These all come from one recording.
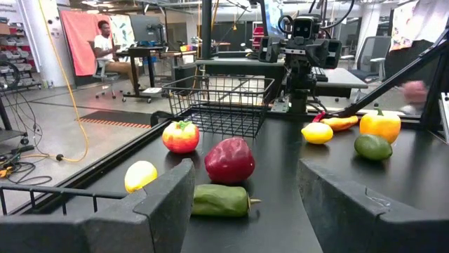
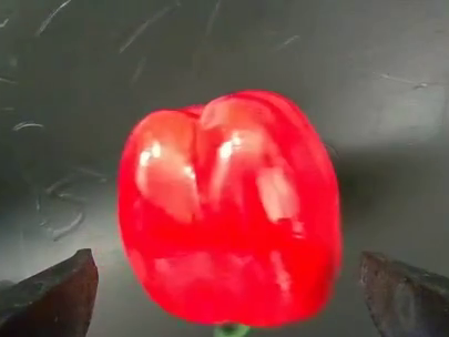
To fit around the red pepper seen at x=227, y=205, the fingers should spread 0.071 m.
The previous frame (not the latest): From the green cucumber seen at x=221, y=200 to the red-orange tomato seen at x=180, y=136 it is 0.206 m.
